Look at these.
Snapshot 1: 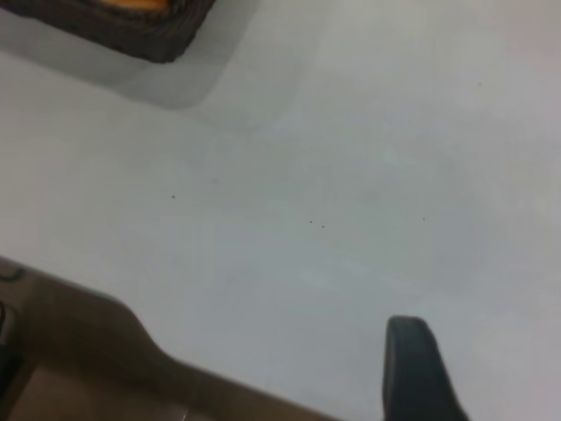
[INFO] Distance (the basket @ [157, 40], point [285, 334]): 23 cm.
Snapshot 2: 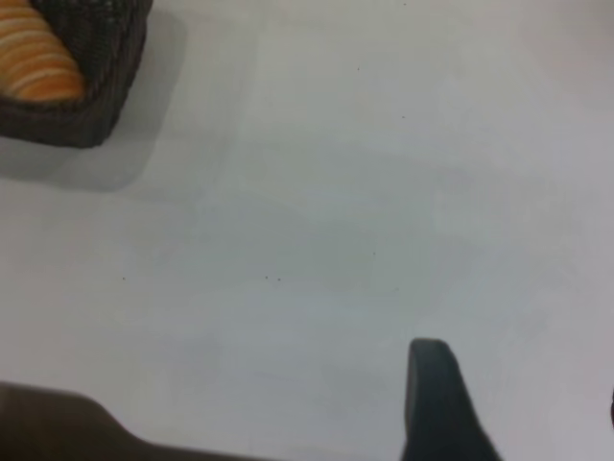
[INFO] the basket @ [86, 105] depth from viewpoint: 40 cm.
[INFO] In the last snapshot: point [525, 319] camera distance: 45 cm.
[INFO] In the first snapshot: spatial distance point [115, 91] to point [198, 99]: 7 cm.
